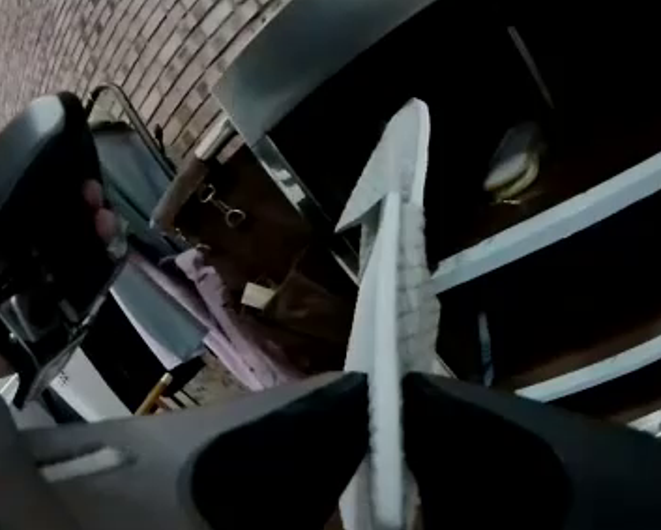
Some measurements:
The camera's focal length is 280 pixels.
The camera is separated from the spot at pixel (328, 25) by 18.5 centimetres.
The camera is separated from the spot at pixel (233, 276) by 44.4 centimetres.
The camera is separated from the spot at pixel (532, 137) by 34.3 centimetres.
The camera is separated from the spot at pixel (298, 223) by 35.0 centimetres.
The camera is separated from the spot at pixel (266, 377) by 64.2 centimetres.
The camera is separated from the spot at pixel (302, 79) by 21.9 centimetres.
